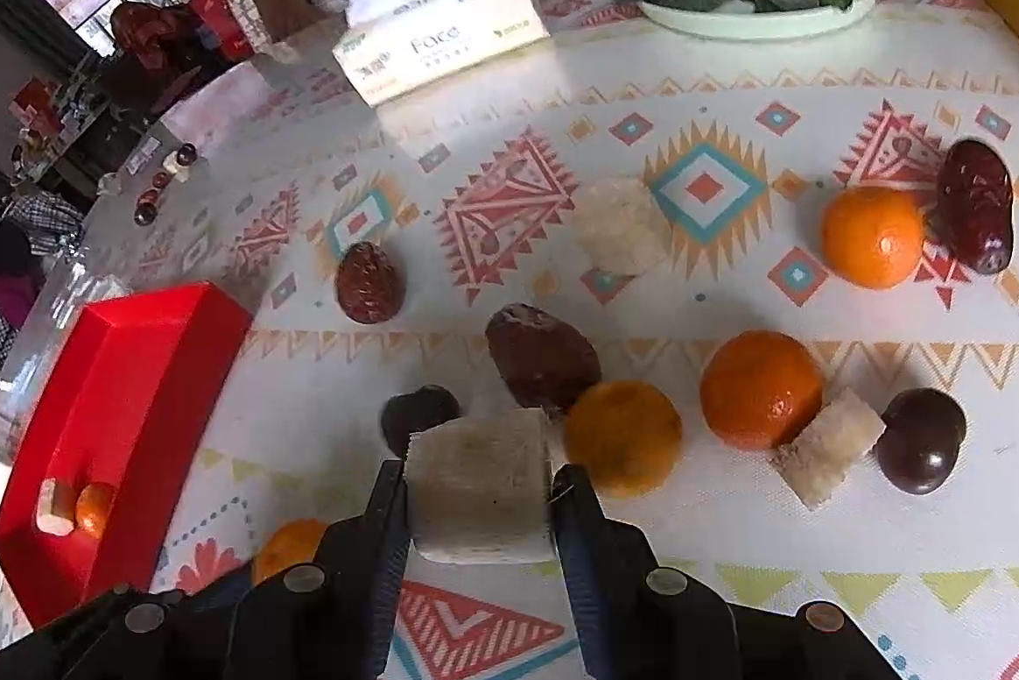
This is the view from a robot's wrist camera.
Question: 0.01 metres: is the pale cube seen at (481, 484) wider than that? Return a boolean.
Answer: True

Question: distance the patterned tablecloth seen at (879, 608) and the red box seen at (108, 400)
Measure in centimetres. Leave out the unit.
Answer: 45.5

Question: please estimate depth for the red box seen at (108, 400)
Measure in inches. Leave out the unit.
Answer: 13.3

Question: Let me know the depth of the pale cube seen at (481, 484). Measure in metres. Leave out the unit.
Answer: 0.112

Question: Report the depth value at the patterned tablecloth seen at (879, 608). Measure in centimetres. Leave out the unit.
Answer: 10.0

